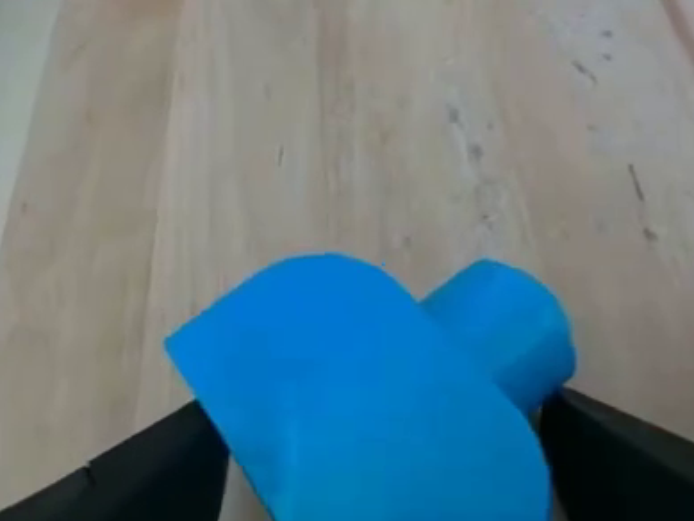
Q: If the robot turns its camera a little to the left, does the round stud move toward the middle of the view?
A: No
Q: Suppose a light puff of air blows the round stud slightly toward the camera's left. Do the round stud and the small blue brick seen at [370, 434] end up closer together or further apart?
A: Closer together
